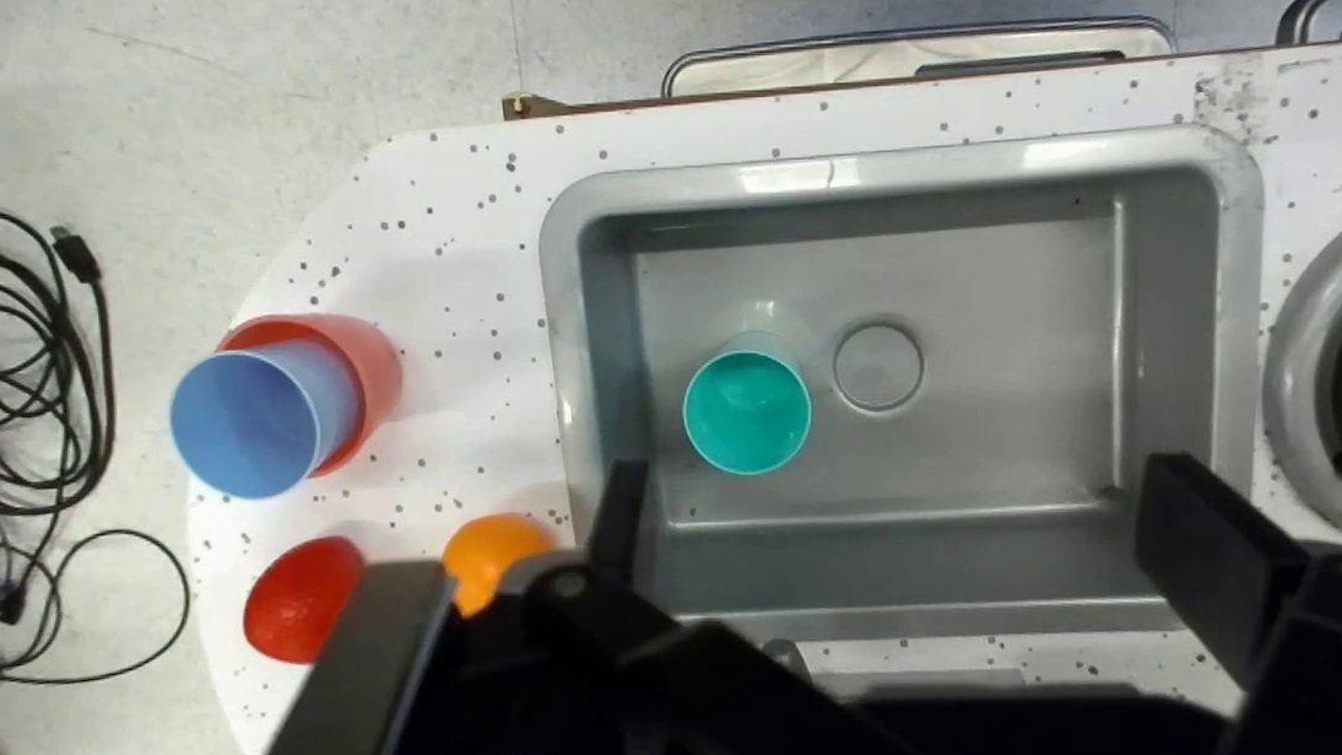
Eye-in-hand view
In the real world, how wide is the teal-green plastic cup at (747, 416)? Around 4.9 cm, I'd say.
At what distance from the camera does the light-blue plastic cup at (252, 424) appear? 29.4 cm, roughly.
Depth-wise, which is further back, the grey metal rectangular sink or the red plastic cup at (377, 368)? the grey metal rectangular sink
